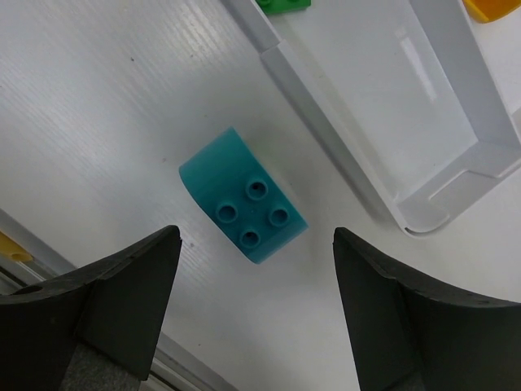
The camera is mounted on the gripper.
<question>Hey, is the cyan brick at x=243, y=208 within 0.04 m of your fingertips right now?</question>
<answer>Yes</answer>
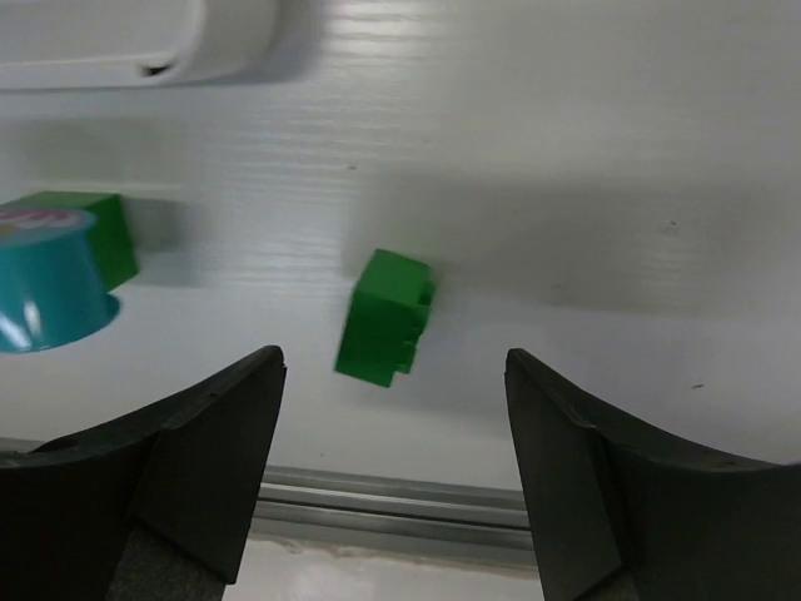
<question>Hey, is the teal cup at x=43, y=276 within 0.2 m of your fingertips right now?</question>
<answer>Yes</answer>
